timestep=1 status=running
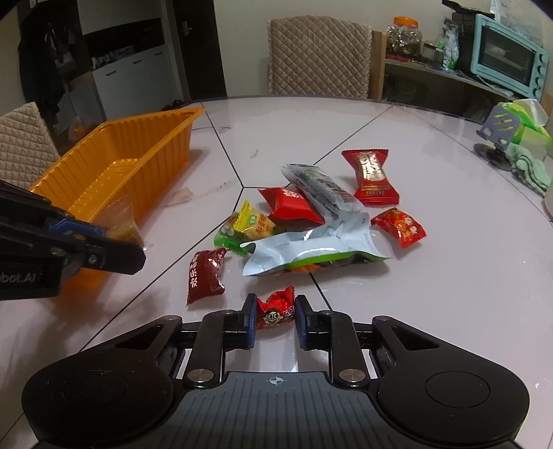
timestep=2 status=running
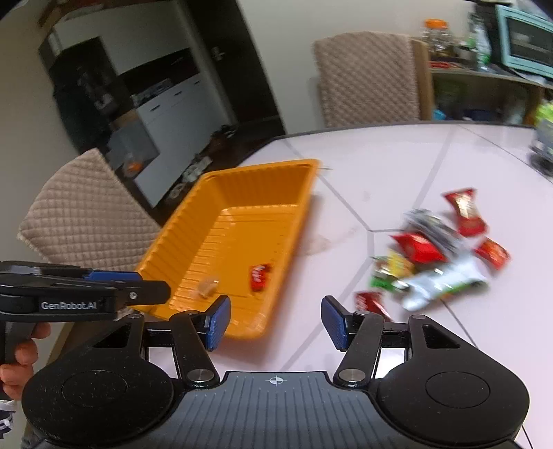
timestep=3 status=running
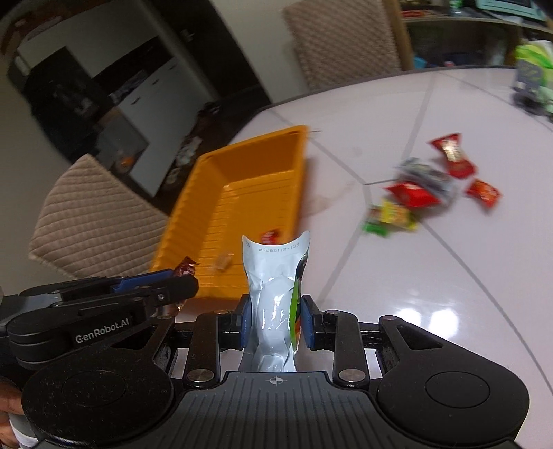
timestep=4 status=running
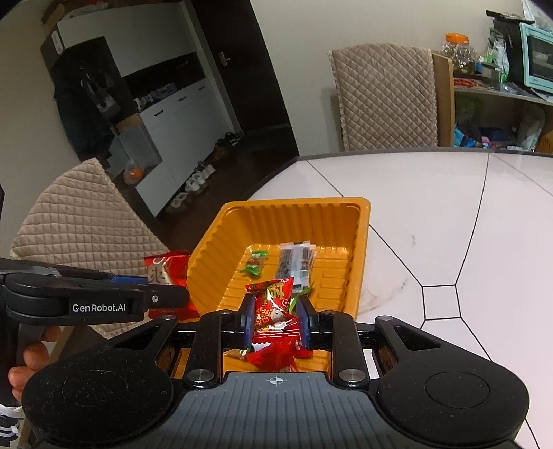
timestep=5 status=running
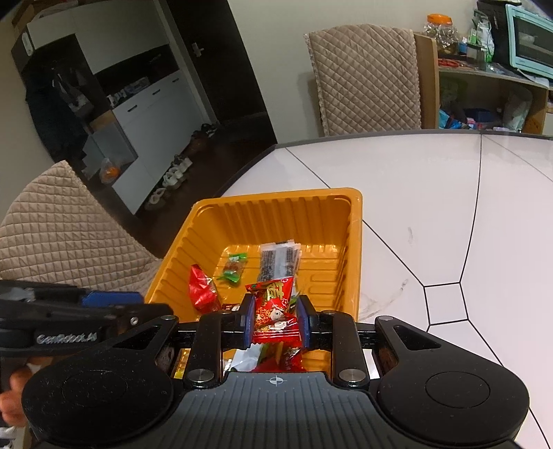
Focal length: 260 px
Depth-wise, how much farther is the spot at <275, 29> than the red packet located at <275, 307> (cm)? 76.1
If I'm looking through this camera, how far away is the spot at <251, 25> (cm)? 89.9
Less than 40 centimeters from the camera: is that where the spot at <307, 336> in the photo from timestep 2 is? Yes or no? yes
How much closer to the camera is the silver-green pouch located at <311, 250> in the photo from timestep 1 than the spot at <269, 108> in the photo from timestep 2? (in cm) 258.7
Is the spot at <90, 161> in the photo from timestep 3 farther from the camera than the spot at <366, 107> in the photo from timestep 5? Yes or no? no
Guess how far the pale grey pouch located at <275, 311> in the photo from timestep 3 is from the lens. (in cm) 13.1
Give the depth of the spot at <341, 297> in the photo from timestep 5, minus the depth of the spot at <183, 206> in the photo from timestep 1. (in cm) -5.3
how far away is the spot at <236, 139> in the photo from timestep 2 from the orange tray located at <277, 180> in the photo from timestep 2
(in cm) 263.8
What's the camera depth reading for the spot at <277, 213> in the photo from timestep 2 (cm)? 40.7
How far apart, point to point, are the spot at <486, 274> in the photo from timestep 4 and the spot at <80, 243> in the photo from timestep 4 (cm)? 97.7
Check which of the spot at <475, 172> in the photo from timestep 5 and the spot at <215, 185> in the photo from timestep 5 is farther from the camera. spot at <215, 185> in the photo from timestep 5
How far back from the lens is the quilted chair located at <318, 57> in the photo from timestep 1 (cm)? 86.4
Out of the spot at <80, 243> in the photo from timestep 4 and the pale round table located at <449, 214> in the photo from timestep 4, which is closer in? pale round table located at <449, 214> in the photo from timestep 4
